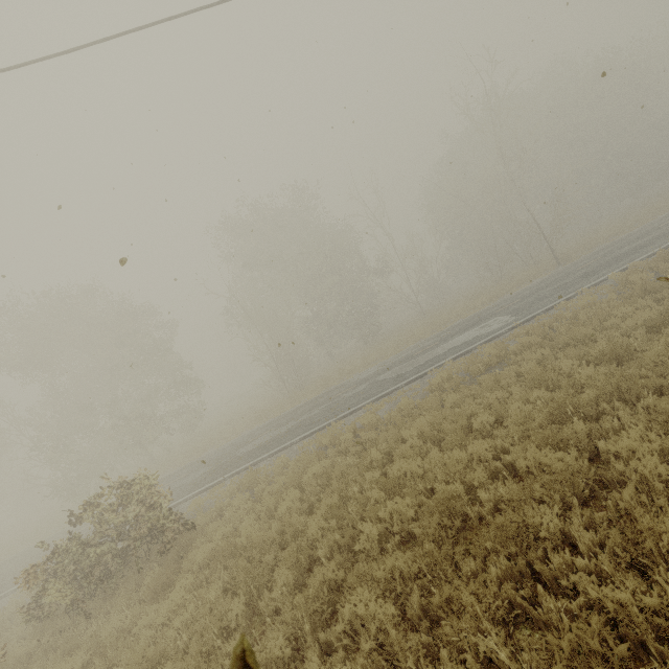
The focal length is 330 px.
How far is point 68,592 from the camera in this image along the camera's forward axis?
810 centimetres

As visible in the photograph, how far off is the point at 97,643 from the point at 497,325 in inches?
646

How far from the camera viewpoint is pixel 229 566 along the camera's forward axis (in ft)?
23.4

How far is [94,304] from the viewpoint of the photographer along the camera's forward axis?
92.9 feet

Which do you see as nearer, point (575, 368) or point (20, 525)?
point (575, 368)

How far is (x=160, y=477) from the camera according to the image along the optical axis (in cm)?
2238

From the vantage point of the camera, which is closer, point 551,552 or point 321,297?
point 551,552

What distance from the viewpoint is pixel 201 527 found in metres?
9.77

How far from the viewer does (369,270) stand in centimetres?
3278

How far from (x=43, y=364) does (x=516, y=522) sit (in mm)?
30145

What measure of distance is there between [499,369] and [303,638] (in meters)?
9.00

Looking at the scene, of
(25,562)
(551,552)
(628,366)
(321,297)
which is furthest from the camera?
(321,297)

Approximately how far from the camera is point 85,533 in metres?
16.2

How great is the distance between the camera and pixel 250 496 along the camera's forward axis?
10523 mm

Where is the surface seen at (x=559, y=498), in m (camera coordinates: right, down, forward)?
(3.20, 2.32, 4.75)

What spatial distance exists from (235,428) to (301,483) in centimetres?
1538

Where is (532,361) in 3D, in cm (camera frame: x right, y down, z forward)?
(582, 78, 984)

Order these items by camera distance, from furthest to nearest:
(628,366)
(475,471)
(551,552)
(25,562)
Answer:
(25,562) → (628,366) → (475,471) → (551,552)

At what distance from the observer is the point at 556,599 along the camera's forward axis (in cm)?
380

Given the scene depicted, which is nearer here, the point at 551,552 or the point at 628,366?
the point at 551,552

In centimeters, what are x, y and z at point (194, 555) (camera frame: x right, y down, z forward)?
(-327, 518, 784)
